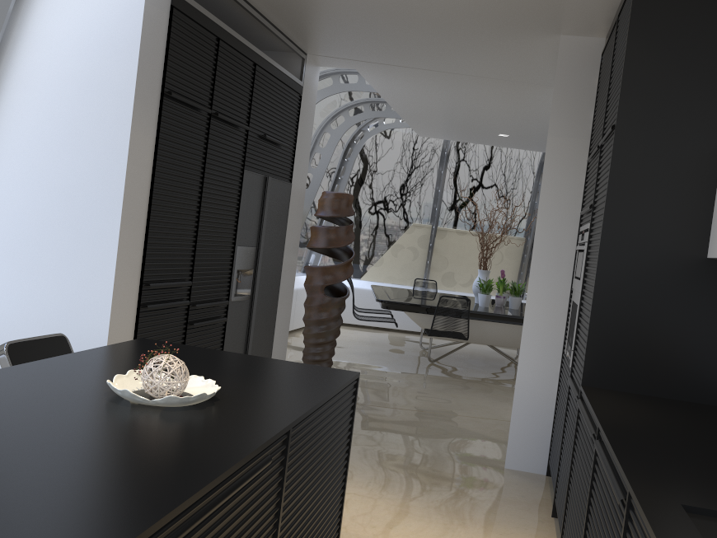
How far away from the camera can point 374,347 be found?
9.66m

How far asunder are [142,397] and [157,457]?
45 centimetres

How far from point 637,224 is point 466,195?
324 inches

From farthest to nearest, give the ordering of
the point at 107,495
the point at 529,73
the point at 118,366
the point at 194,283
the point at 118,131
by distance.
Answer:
the point at 529,73, the point at 194,283, the point at 118,131, the point at 118,366, the point at 107,495

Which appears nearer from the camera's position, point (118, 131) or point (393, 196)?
point (118, 131)

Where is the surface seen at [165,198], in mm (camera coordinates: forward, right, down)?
(4207, -1103, -400)

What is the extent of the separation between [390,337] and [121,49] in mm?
7554

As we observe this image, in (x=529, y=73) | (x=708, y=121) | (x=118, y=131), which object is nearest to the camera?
(x=708, y=121)

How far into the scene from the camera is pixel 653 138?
10.9 feet

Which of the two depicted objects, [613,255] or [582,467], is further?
[613,255]

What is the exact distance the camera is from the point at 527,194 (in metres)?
11.5

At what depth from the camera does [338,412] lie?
2.81m

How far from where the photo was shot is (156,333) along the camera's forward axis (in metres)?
4.33

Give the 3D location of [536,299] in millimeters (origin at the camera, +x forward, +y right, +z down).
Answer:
(4821, 1185, 202)

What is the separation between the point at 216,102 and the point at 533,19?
81.3 inches

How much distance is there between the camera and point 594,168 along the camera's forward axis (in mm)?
4234

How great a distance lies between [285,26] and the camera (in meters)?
5.42

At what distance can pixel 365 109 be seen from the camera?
969 cm

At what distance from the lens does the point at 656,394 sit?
3338mm

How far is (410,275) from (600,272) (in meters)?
8.53

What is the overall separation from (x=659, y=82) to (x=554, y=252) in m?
1.66

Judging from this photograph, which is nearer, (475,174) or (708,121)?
(708,121)

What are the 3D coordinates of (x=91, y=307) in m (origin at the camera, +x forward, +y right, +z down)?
(3.86, -1.39, 0.20)
